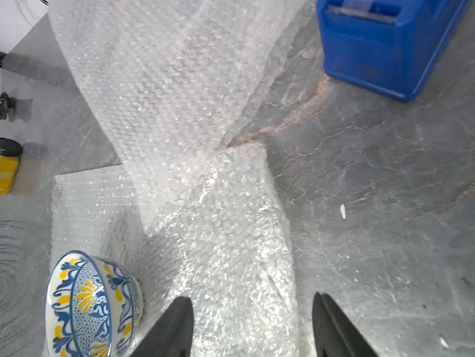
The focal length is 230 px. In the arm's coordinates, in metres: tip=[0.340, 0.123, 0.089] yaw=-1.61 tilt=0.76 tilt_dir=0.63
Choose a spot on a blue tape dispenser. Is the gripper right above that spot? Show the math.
Blue tape dispenser: pixel (391, 33)
Where the gripper would land: (314, 261)
Error right in the image: about 0.053 m
Error up in the image: about 0.106 m
Image right, in the arm's axes = (cos(yaw), sin(yaw)) = (cos(-1.61), sin(-1.61)) = (-0.039, -0.999)
Image up, in the arm's axes = (-sin(yaw), cos(yaw)) = (0.999, -0.039)
Move = error right * image right + error up * image up = 0.053 * (-0.039, -0.999) + 0.106 * (0.999, -0.039) = (0.104, -0.057) m
Target = tip + move = (0.340, 0.123) + (0.104, -0.057) = (0.444, 0.066) m
Distance to move = sqrt(0.104^2 + (-0.057)^2) = 0.119 m
Lined up (within 0.02 m)? 0.119 >= 0.02, so no
